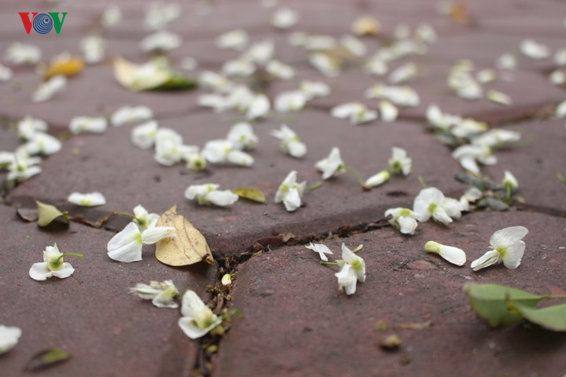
From one end to the other, the white flower @ <136, 241> is roughly 0.8 inches.
From the image, the width of the dry brown leaf @ <181, 242> is estimated at 0.5 inches.
From where the picture was taken, the white flower @ <136, 241> is about 9.1 inches away.
Measured from the camera, the closer of the green leaf @ <498, 302> and the dry brown leaf @ <181, 242> is the green leaf.
